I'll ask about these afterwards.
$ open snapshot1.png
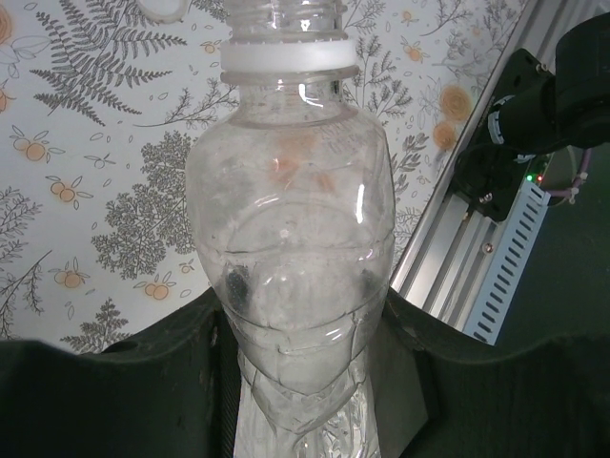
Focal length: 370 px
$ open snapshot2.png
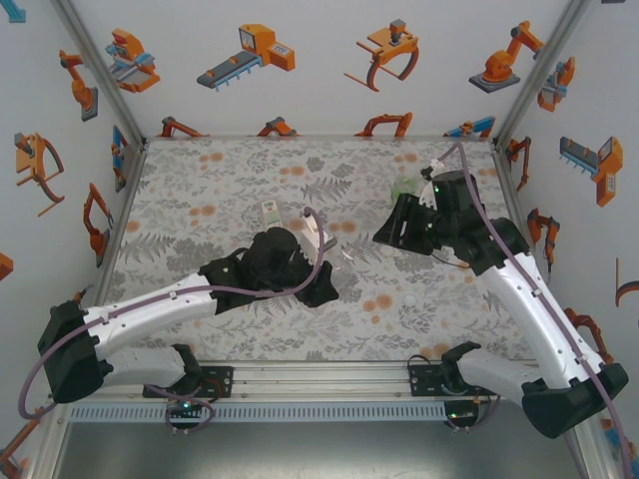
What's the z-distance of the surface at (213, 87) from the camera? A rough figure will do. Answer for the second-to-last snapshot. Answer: approximately 31 centimeters
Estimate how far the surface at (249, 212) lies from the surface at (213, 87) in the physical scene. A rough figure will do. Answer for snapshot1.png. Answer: approximately 27 centimeters
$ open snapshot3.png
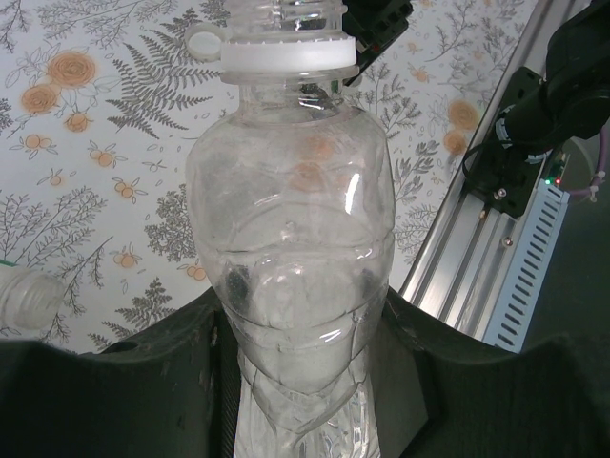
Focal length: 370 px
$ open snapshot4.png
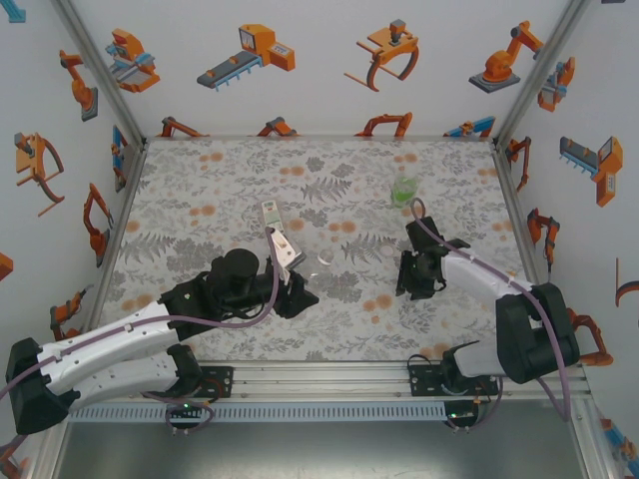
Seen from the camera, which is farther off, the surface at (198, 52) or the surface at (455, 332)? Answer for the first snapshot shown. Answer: the surface at (198, 52)
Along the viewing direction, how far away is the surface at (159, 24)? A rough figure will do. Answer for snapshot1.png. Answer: approximately 30 centimeters
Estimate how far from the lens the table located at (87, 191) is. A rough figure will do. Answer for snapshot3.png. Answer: approximately 32 centimeters
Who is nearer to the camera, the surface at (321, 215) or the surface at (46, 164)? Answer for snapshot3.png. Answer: the surface at (321, 215)
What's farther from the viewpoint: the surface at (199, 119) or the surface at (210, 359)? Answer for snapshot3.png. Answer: the surface at (199, 119)
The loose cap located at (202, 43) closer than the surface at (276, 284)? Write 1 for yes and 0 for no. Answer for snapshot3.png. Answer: 0
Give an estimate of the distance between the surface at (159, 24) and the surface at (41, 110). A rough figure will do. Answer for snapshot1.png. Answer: approximately 11 centimeters
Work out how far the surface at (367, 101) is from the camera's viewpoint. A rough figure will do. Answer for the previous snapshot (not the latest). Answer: approximately 41 centimeters
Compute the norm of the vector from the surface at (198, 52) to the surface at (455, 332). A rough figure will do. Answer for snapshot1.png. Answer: approximately 31 centimeters
